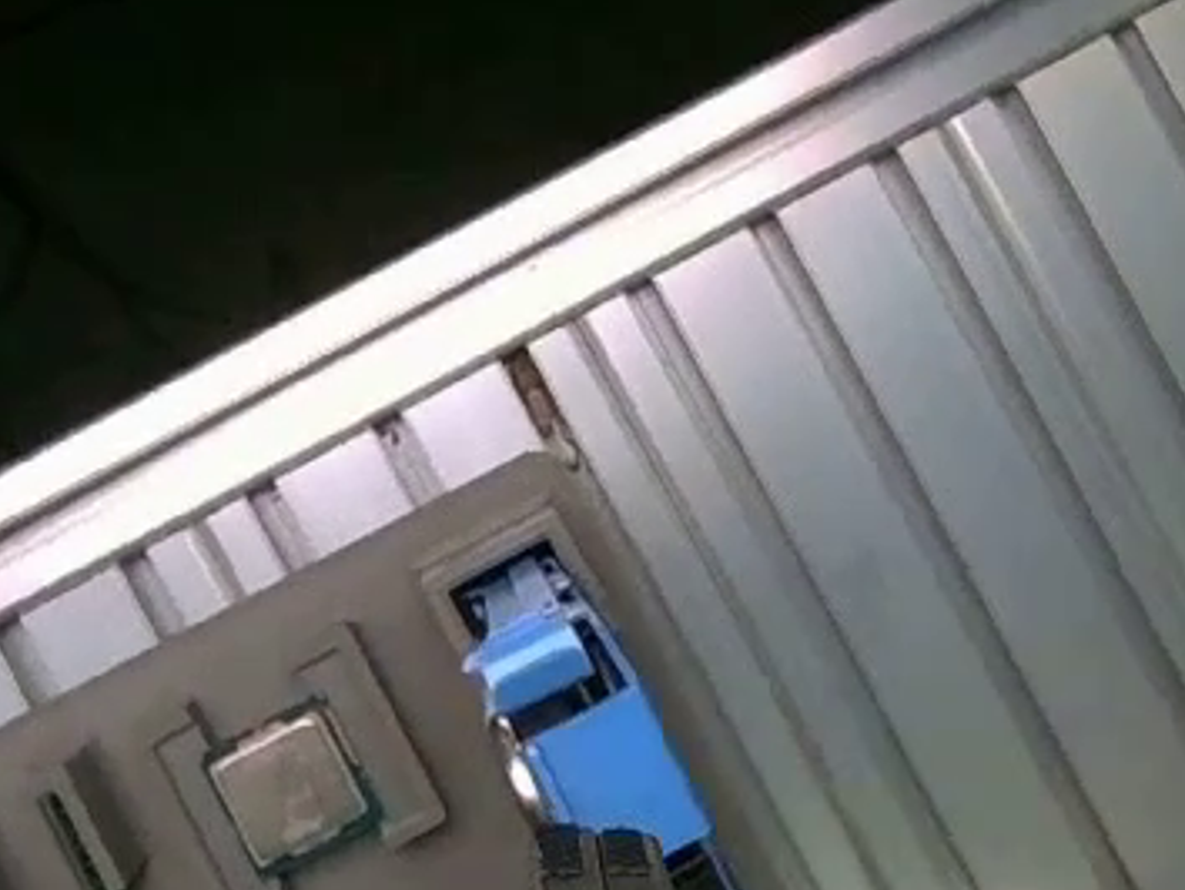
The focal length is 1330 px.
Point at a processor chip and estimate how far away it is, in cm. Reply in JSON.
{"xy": [289, 787], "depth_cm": 34.4}
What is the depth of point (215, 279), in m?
1.20
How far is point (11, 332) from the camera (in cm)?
119.1
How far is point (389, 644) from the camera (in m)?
0.36
